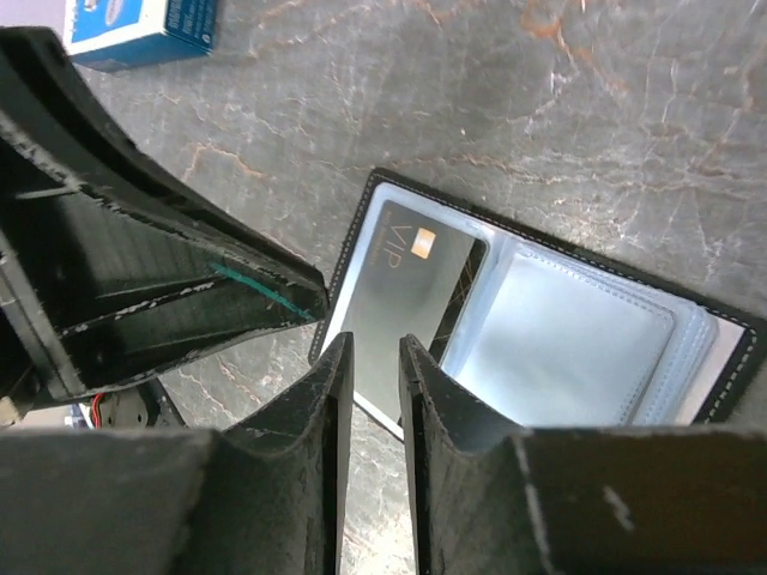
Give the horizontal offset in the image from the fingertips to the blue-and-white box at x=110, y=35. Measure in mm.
left: 190 mm

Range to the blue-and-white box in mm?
336 mm

